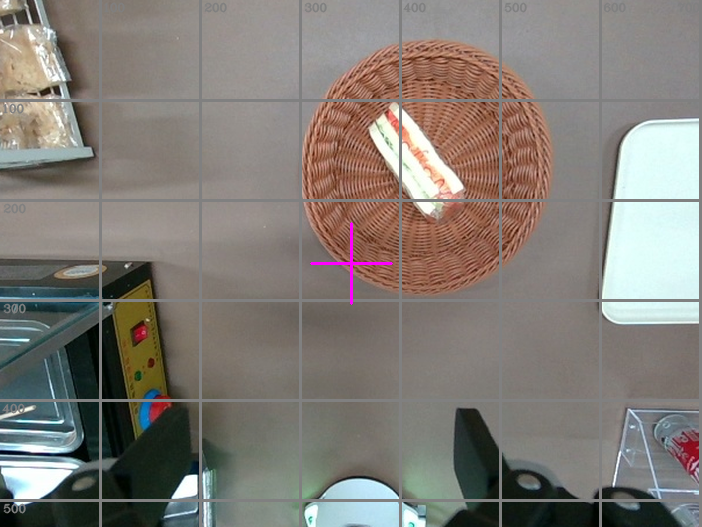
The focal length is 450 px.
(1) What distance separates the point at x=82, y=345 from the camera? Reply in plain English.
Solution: Maybe 53.9 centimetres.
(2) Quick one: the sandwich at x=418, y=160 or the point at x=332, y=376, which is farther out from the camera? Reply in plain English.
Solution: Looks like the point at x=332, y=376.
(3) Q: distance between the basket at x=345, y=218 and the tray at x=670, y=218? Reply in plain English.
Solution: My estimate is 41.5 centimetres.
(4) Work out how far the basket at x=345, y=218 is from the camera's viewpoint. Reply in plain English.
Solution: Estimated at 58.8 centimetres.
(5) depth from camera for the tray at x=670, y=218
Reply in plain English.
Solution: Estimated at 56.3 centimetres.
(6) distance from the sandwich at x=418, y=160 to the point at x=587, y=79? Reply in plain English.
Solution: Straight line: 24.2 centimetres.
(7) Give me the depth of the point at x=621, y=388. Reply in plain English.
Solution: Roughly 63.8 centimetres.
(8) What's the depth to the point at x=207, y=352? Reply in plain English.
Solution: That's 68.2 centimetres.
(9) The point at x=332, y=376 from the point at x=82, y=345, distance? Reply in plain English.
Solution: approx 33.0 centimetres
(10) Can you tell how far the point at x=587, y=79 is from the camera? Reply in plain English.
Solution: I'd say 53.0 centimetres.
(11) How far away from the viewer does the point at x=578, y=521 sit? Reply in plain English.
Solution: That's 9.6 centimetres.
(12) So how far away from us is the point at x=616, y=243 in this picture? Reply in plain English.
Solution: Estimated at 57.8 centimetres.
